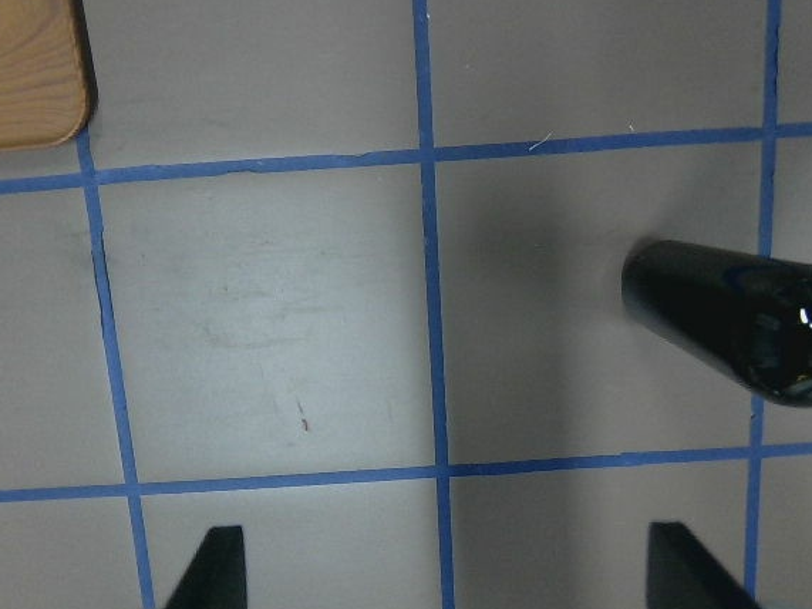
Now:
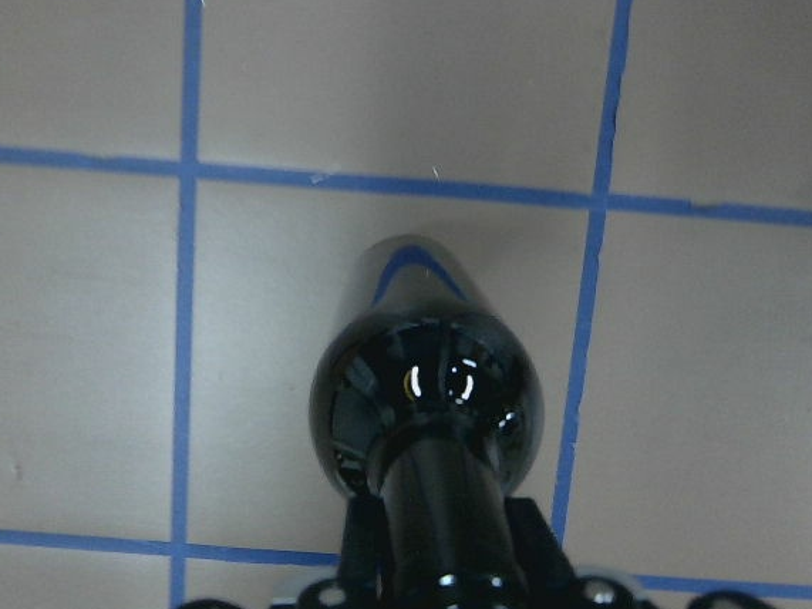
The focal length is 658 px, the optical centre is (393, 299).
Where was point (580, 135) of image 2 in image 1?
[749, 80]
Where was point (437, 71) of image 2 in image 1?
[625, 44]
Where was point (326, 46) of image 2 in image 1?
[532, 36]
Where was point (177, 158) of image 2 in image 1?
[417, 148]
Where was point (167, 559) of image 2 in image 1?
[434, 480]
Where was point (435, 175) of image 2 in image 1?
[631, 130]
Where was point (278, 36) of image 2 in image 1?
[491, 34]
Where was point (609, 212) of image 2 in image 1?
[778, 140]
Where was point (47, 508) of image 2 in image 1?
[333, 452]
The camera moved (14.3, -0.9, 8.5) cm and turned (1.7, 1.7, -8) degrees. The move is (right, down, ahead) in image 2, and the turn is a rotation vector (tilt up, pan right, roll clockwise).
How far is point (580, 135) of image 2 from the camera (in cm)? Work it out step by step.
Match in image 1: (749, 80)
Lens distortion: small
With the camera's turn undone = (749, 80) rotated by (-1.7, -1.7, 8) degrees = (746, 154)
Disparity in x = 746 − 580 = 166 px
Pixels from centre = 746 − 393 = 353 px
Depth = (focal length × move right − pixels from centre × move ahead) / disparity = (658 × 14.3 − 353 × 8.5) / 166 = (9409.4 − 3000.5) / 166 = 6408.9 / 166 = 38.6 cm
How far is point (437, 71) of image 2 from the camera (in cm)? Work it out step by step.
Match in image 1: (625, 44)
Lens distortion: small
With the camera's turn undone = (625, 44) rotated by (-1.7, -1.7, 8) degrees = (632, 101)
Disparity in x = 632 − 437 = 195 px
Pixels from centre = 632 − 393 = 239 px
Depth = (focal length × move right − pixels from centre × move ahead) / disparity = (658 × 14.3 − 239 × 8.5) / 195 = (9409.4 − 2031.5) / 195 = 7377.9 / 195 = 37.8 cm
